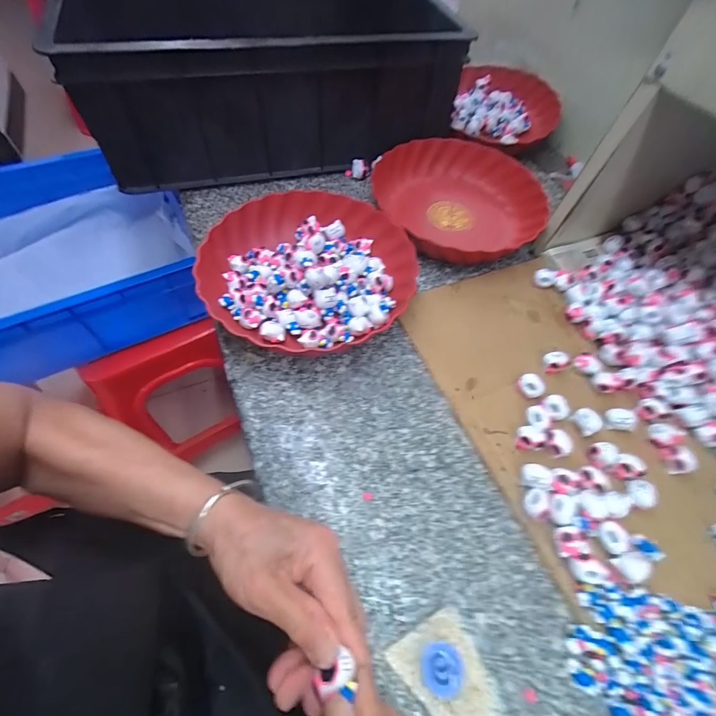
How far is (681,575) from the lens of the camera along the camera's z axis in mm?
308

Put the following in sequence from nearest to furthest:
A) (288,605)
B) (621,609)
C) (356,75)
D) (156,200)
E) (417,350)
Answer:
(288,605) → (621,609) → (417,350) → (356,75) → (156,200)

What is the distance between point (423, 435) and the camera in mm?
362

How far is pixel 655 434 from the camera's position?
0.356 meters

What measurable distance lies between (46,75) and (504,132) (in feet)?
8.582

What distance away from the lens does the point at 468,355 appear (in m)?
0.411

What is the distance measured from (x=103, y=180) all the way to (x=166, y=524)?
85.6 centimetres

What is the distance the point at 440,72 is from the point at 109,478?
0.610 meters

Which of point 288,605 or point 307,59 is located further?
point 307,59

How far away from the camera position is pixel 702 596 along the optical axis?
0.298 m

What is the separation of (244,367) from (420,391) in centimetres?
19.4

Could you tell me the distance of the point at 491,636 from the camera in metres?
0.281

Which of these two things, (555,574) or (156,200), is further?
(156,200)

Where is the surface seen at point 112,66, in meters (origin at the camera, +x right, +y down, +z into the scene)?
(-0.287, -0.341, 0.415)

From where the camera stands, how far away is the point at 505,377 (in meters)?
0.398

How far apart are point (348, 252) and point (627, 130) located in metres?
0.312

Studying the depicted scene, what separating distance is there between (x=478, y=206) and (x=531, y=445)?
15.77 inches

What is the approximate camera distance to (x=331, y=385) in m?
0.383

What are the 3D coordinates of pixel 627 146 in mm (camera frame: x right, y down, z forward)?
(276, -217, 365)

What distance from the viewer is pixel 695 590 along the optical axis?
0.990 feet

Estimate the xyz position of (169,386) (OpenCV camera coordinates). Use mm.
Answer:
(-619, 93, 1172)

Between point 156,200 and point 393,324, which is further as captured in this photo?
point 156,200

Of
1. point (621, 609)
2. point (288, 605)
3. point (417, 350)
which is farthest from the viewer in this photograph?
point (417, 350)
